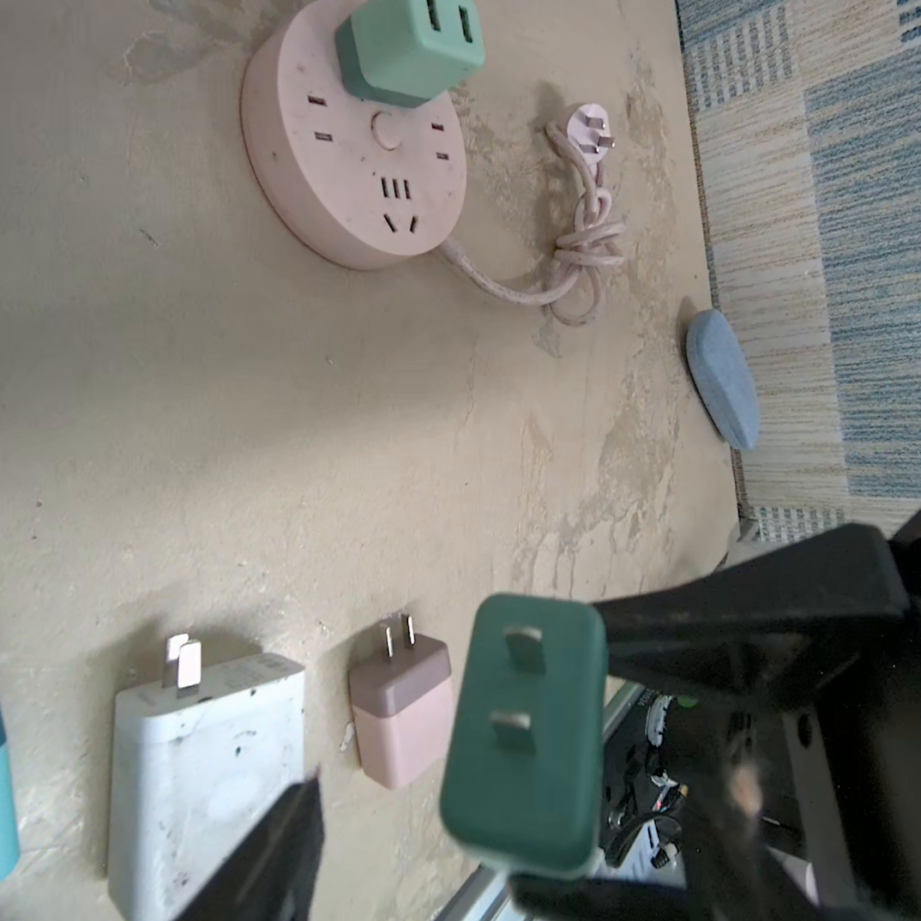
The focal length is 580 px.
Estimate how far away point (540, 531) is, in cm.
36.3
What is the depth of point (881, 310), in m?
0.56
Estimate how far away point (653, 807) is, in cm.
41.3
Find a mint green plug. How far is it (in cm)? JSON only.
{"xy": [409, 41], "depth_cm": 21.5}
